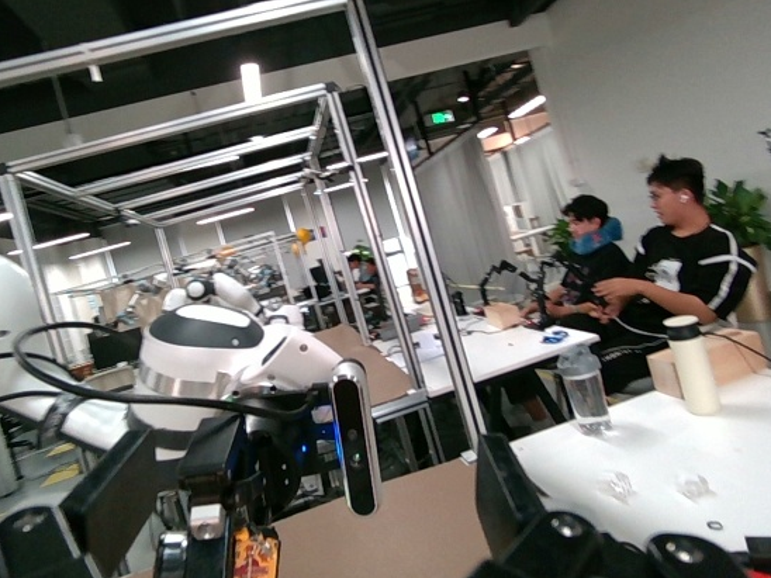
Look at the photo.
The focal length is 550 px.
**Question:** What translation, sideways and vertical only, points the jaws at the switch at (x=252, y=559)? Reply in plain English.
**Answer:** 2.0 inches to the left and 5.7 inches down to line up with the switch at (x=252, y=559).

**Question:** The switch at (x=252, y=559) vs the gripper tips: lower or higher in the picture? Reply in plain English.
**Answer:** In the picture, the switch at (x=252, y=559) appears lower than the gripper tips.

